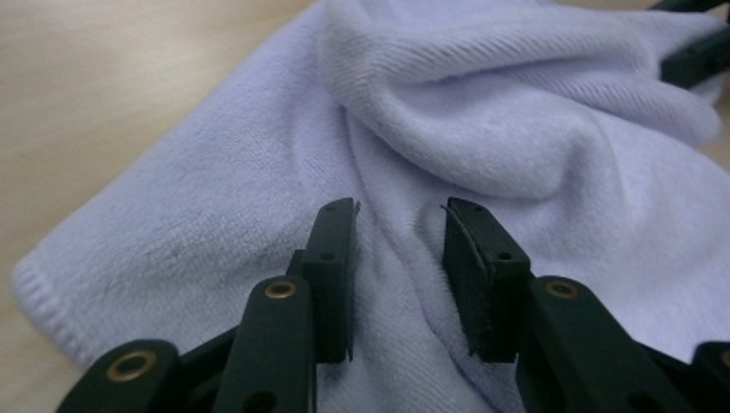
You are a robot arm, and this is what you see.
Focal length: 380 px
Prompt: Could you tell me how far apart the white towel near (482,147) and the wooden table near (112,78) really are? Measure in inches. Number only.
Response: 5.7

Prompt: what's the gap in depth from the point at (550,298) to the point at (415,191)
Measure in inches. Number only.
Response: 2.1

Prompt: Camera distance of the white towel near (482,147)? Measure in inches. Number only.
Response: 4.2

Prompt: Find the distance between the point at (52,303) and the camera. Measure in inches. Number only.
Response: 3.1

